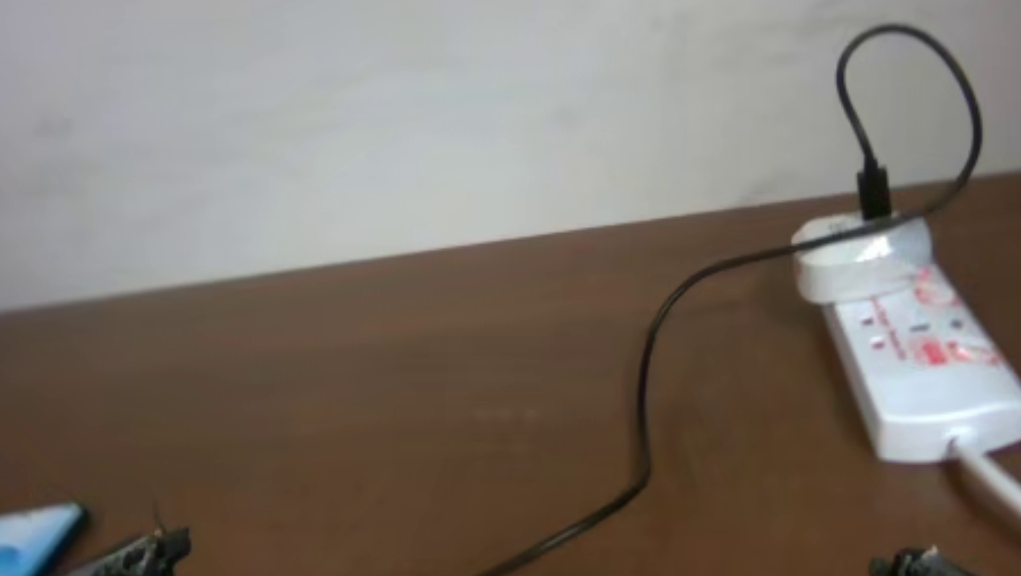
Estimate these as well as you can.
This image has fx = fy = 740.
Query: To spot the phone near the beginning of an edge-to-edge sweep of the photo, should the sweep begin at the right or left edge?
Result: Left.
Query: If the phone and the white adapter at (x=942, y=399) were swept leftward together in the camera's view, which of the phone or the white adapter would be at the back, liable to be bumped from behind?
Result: The white adapter.
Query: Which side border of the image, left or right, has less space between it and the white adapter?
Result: Right.
